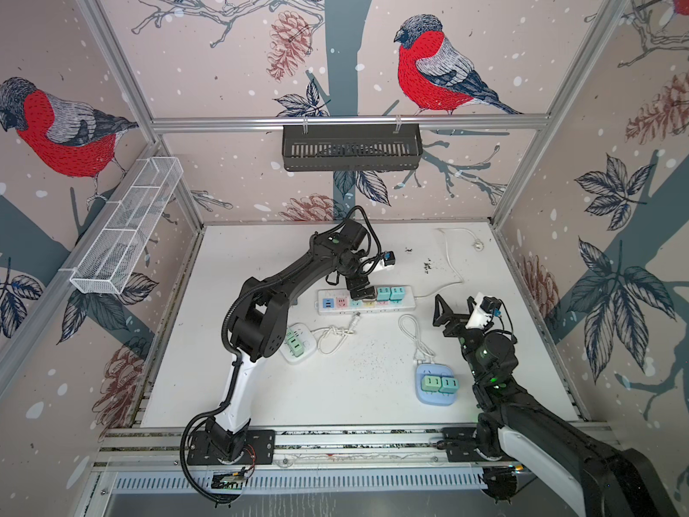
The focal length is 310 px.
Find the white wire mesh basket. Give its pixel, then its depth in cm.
(120, 234), 77.8 cm
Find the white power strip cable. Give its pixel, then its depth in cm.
(444, 271), 108.3 cm
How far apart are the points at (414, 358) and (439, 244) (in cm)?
46.0
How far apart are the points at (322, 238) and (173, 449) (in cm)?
62.7
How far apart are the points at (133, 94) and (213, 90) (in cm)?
21.3
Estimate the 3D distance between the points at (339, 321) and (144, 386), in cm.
58.9
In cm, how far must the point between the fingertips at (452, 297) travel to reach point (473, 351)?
15.9
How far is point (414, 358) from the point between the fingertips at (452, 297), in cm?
20.9
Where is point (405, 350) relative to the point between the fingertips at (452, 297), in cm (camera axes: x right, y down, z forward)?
-10.6, 16.7, 8.3
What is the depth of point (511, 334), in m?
0.654
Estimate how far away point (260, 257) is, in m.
1.135
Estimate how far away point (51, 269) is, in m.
0.644
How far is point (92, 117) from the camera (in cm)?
75.8
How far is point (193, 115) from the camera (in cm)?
94.6
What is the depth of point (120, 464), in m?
0.745
